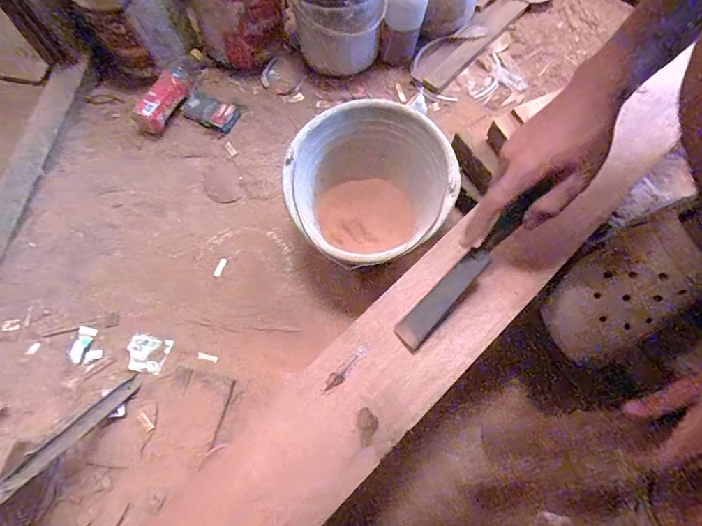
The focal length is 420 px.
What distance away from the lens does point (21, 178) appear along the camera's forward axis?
0.752 meters

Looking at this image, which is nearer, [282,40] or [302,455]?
[302,455]

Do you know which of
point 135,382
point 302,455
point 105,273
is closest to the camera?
point 302,455

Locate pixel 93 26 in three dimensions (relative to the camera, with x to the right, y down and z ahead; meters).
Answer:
(-0.465, -0.428, 0.758)

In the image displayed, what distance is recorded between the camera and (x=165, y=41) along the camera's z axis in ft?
2.636

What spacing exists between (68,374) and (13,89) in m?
0.668

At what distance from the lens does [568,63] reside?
2.846ft

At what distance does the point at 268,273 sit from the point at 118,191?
1.124 feet

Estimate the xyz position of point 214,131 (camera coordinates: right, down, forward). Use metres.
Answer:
(-0.270, -0.260, 0.830)

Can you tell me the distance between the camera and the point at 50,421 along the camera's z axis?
0.622 m

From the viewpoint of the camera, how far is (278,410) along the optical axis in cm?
40.7

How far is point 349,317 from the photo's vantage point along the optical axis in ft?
2.288

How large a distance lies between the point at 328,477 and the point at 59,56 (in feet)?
3.066

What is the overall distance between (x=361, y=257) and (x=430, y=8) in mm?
550

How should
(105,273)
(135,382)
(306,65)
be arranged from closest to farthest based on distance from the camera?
(135,382) → (105,273) → (306,65)

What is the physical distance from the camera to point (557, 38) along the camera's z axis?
88.6 centimetres

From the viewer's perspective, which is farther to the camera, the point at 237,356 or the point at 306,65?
the point at 306,65

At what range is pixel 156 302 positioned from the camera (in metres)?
0.710

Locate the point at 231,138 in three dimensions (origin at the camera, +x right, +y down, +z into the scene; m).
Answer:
(-0.236, -0.246, 0.828)

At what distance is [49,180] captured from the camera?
2.525 ft

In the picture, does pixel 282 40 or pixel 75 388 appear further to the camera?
pixel 282 40

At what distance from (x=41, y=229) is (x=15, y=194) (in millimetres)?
91

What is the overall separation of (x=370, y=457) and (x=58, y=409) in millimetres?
522
